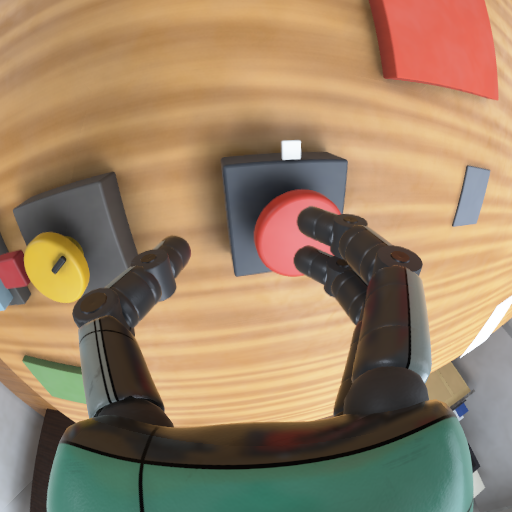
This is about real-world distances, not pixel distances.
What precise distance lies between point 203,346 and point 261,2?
0.444m

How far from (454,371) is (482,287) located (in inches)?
111.15

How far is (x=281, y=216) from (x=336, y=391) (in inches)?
23.50

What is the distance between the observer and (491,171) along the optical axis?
0.274 m

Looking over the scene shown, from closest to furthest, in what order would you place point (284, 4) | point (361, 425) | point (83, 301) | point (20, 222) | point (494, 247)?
1. point (361, 425)
2. point (83, 301)
3. point (284, 4)
4. point (20, 222)
5. point (494, 247)

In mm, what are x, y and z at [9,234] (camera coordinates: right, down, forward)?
(-321, -28, 197)

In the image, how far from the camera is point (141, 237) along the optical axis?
0.243 m

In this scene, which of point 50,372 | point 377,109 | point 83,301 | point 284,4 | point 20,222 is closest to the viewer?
point 83,301

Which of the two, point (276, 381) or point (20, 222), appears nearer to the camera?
point (20, 222)

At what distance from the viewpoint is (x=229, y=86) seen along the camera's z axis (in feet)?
0.590

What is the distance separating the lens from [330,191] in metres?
0.205

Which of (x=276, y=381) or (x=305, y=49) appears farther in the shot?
(x=276, y=381)

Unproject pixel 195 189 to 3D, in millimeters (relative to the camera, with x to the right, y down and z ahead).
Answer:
(-60, -66, 228)

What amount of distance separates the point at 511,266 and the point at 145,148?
3.318 ft

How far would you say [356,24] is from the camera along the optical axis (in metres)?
0.151

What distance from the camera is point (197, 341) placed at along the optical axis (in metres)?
0.347

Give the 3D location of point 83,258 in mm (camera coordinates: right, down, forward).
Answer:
(-148, 2, 171)

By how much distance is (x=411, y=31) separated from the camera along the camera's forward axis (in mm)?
136

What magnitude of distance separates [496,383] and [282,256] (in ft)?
11.230

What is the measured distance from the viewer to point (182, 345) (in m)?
0.347

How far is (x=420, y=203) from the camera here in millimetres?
283

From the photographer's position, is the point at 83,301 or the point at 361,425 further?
the point at 83,301

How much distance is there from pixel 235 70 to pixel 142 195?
0.492 feet
